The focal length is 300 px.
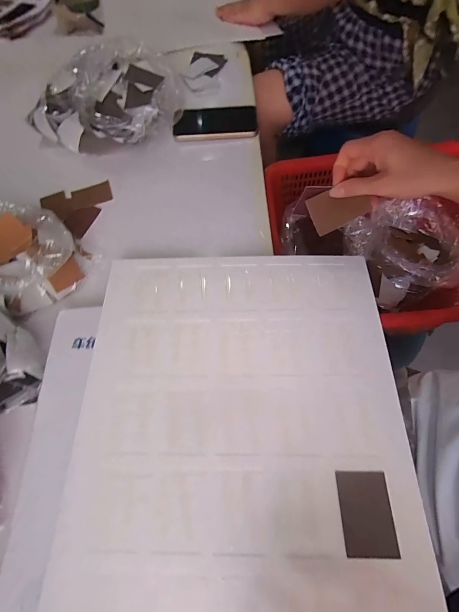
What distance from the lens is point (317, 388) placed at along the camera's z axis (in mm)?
338

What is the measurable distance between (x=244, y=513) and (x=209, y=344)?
176 mm

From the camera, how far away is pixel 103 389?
35.6 centimetres

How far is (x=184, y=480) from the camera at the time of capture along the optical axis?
0.31 m

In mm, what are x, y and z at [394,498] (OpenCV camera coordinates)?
(158, 185, 288)

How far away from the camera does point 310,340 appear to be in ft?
1.19

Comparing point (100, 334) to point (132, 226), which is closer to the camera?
point (100, 334)

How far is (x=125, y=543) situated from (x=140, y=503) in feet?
0.11

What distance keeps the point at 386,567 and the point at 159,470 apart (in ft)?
0.74

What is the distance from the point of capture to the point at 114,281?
41.7cm

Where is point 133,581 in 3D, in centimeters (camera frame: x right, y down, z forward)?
(-8.7, 25.0, 27.3)

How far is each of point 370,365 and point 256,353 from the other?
12.9cm

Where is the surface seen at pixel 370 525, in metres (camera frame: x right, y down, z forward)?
(0.132, 0.206, 0.282)

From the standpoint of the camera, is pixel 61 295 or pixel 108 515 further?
pixel 61 295

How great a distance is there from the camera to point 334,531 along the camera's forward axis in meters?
0.28

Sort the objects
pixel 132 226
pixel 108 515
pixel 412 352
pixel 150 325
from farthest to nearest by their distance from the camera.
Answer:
pixel 412 352
pixel 132 226
pixel 150 325
pixel 108 515

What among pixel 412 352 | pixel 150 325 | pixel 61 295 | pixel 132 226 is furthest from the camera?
pixel 412 352

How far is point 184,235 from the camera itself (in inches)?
20.34

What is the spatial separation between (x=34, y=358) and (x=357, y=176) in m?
0.45

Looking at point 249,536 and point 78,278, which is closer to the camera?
point 249,536

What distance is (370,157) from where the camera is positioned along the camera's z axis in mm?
341

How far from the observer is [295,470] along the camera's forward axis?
1.002 ft

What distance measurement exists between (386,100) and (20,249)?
0.84 metres
